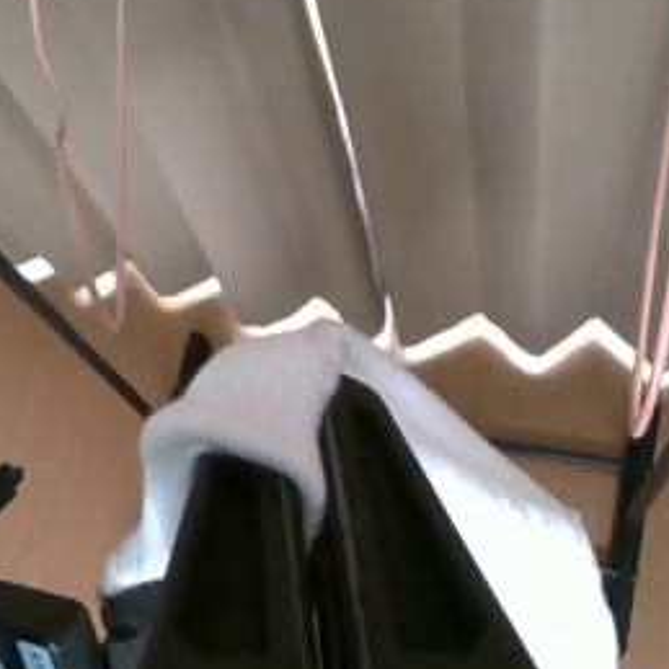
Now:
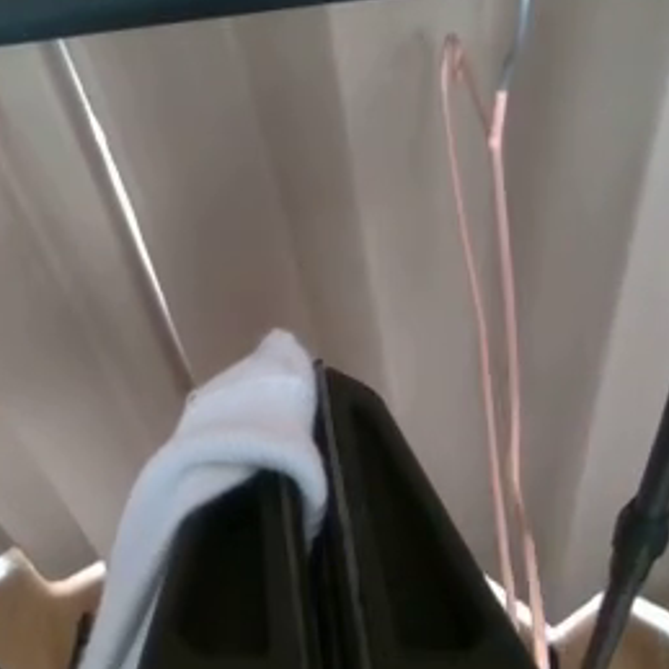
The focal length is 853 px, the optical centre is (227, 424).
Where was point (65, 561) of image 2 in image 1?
[179, 275]
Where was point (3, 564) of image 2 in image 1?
[119, 278]
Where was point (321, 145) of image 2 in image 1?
out of view
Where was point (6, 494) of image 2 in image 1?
[124, 204]
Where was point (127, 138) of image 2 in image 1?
out of view
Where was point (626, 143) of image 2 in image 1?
out of view
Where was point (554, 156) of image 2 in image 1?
out of view
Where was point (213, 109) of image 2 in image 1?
out of view
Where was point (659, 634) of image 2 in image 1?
out of view
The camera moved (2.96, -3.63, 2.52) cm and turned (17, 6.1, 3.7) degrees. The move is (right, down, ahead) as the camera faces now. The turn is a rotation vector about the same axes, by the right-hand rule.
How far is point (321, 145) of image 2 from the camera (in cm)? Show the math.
Match in image 1: out of view, so can't triangulate
Estimated depth ≈ 65.8 cm
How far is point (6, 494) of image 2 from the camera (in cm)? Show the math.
Match in image 1: (124, 204)
Lens distortion: small
With the camera's turn undone = (124, 204) rotated by (-17, -6.1, -3.7) degrees = (28, 470)
Shift in y = 470 − 494 = -24 px
Pixels from centre = 470 − 424 = 46 px
Depth = (focal length × move down − pixels from centre × move ahead) / shift = (853 × (-3.63) − 46 × 2.52) / (-24) = (-3096.39 − 115.92) / (-24) = -3212.31 / (-24) = 133.8 cm
